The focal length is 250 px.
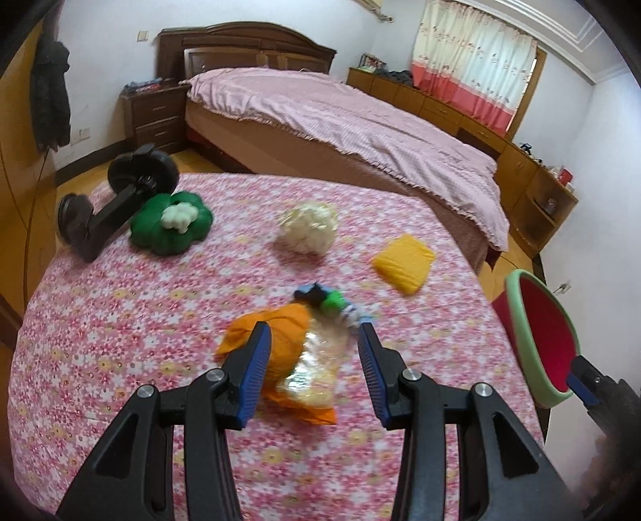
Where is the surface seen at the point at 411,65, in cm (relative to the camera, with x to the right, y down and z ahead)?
(122.7, -259.7, 225.0)

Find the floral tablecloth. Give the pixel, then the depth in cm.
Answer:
(120, 341), 14.4 cm

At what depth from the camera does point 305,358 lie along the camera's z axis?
0.157 meters

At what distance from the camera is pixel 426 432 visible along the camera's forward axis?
5.0cm

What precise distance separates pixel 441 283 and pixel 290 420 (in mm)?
231

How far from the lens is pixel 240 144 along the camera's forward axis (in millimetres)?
1118

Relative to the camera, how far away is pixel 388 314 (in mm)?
227

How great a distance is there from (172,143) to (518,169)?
3.276 metres

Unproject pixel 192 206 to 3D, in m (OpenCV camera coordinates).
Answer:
(-0.125, -0.058, 0.218)

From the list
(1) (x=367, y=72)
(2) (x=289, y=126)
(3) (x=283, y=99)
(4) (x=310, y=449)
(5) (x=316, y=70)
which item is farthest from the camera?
(1) (x=367, y=72)

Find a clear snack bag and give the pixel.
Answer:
[317,367]

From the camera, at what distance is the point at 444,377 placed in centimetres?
19.0

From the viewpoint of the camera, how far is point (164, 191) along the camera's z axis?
0.245 metres

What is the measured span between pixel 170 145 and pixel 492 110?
348.0cm

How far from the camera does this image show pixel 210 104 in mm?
1104

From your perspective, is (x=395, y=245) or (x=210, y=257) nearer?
(x=210, y=257)

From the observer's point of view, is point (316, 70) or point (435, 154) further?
point (316, 70)

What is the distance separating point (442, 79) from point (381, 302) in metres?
3.408

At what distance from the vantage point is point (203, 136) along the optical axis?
1.275 metres
